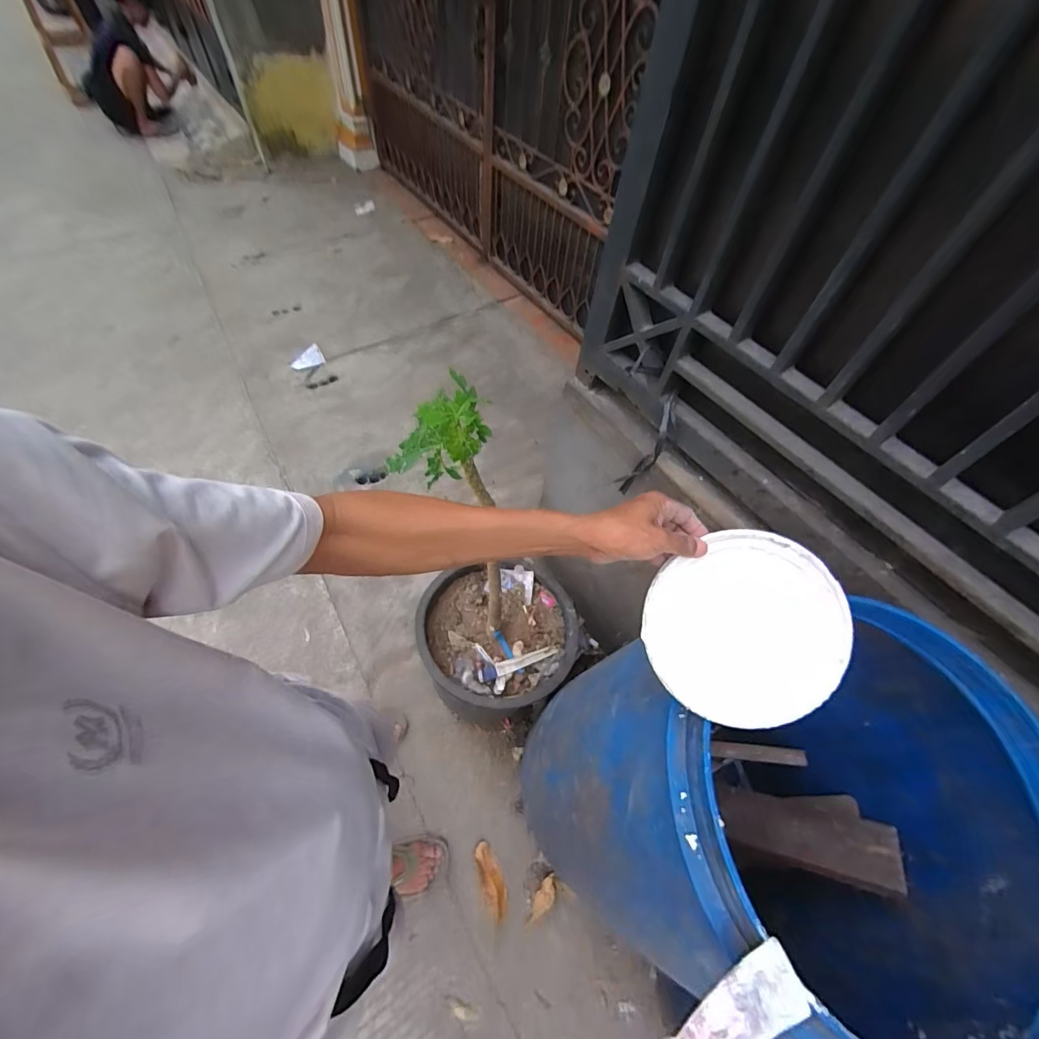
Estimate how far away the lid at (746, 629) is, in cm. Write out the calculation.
Endpoints: (640, 631), (853, 631)
Physical size ≈ 20.2 cm
Size in pixels = 853 - 640 = 213 px
Focal length ≈ 450 px
Distance from the camera = focal length × physical size / size in pixels = 450 × 20.2 / 213 = 42.7 cm
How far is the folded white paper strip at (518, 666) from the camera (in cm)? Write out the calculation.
Endpoints: (480, 675), (558, 651)
Physical size ≈ 20.9 cm
Size in pixels = √((558 - 480)² + (675 - 651)²) = 82 px
Distance from the camera = focal length × physical size / size in pixels = 450 × 20.9 / 82 = 114.7 cm
